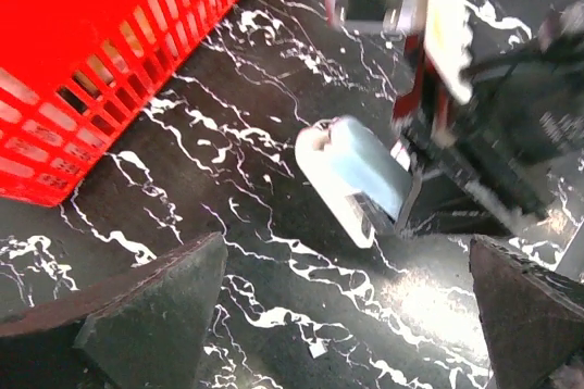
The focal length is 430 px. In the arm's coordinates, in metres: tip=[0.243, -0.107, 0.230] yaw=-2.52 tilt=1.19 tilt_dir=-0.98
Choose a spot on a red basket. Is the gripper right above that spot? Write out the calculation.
Red basket: at (107, 8)
Where the gripper would land: (325, 297)
Gap right in the picture ≈ -0.152 m
Gap up in the picture ≈ 0.169 m
Picture right, in the arm's axes = (cos(yaw), sin(yaw)) = (cos(-2.52), sin(-2.52)) = (-0.813, -0.582)
Picture up, in the arm's axes = (-sin(yaw), cos(yaw)) = (0.582, -0.813)
Move = gap right × picture right + gap up × picture up = -0.152 × (-0.813, -0.582) + 0.169 × (0.582, -0.813) = (0.222, -0.049) m
Goal = tip + move = (0.243, -0.107) + (0.222, -0.049) = (0.465, -0.156) m
Length of the move = √(0.222² + (-0.049)²) = 0.227 m
Lined up (within 0.02 m)? 0.227 ≥ 0.02, so no
